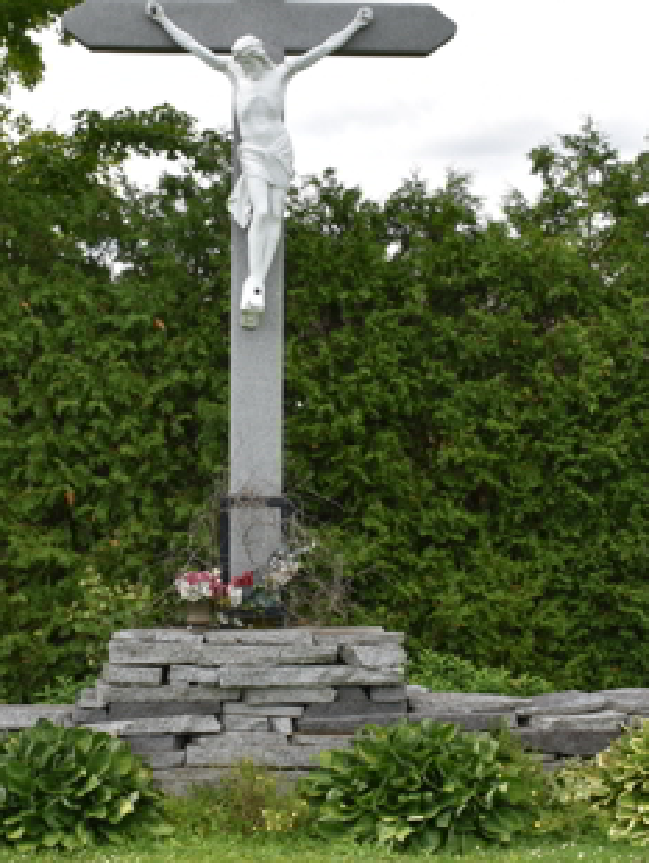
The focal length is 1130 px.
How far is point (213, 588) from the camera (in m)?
5.148
